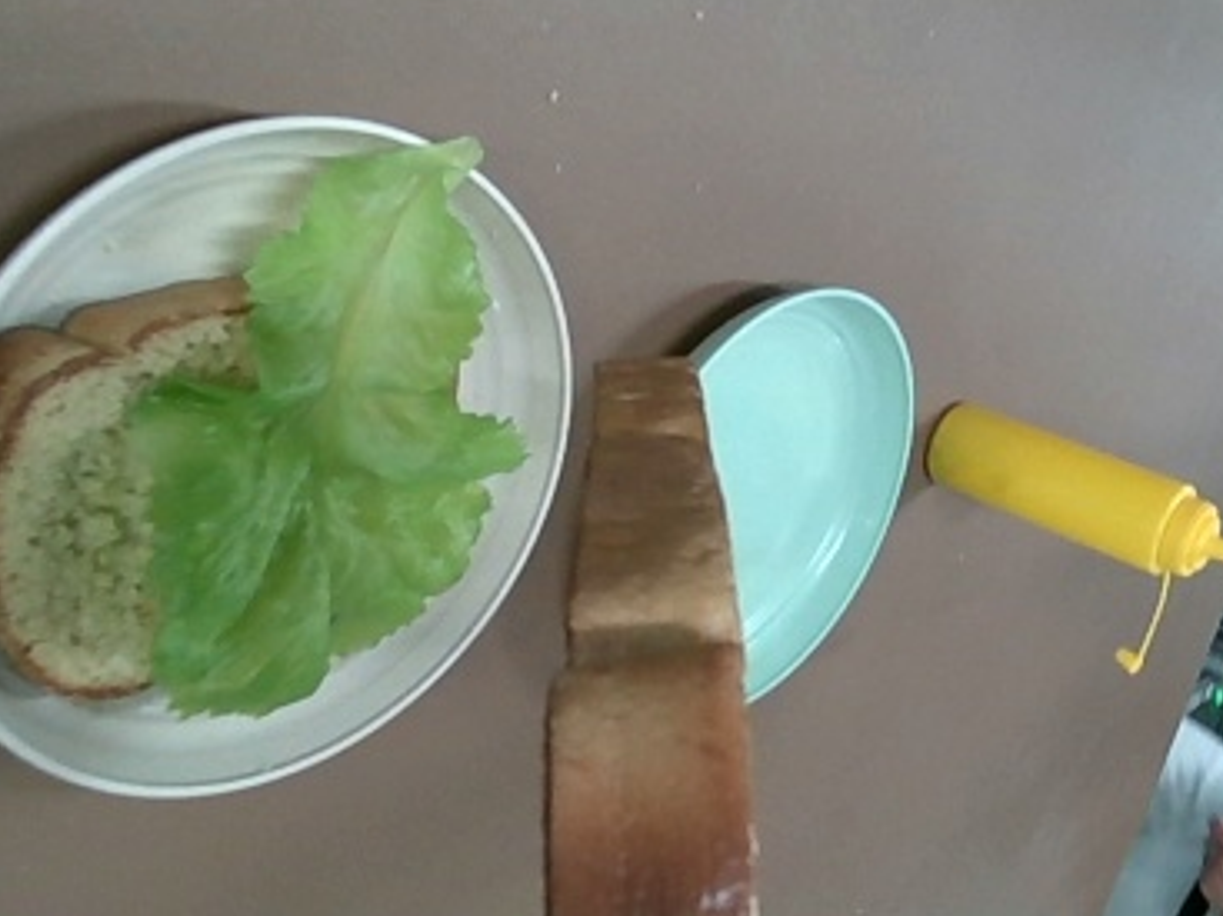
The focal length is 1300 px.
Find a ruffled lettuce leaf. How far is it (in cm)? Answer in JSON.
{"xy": [321, 501], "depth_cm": 35.6}
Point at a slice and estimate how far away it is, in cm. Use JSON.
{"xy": [48, 511], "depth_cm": 31.3}
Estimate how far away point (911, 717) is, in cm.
84.9
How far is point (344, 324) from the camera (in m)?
0.338
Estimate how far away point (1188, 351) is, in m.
1.014
